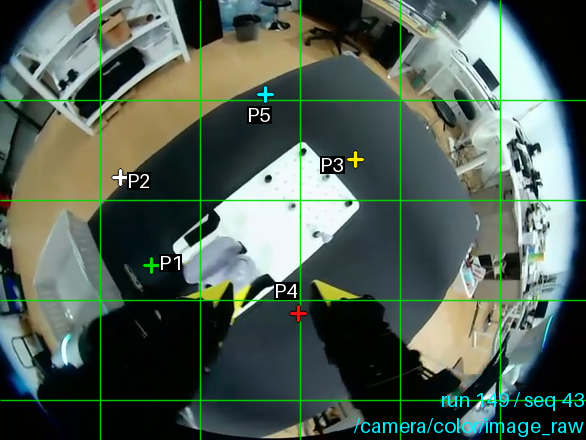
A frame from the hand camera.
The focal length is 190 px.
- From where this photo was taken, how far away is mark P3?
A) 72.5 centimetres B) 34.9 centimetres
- B
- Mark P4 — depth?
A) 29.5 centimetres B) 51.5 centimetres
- A
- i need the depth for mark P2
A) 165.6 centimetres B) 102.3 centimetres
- B
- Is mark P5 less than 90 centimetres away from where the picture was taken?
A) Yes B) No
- A
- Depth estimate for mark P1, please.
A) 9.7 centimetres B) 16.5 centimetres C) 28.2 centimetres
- C
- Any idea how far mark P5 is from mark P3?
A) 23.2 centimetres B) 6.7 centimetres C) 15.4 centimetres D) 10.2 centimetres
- A
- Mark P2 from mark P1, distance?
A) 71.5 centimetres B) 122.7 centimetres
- B
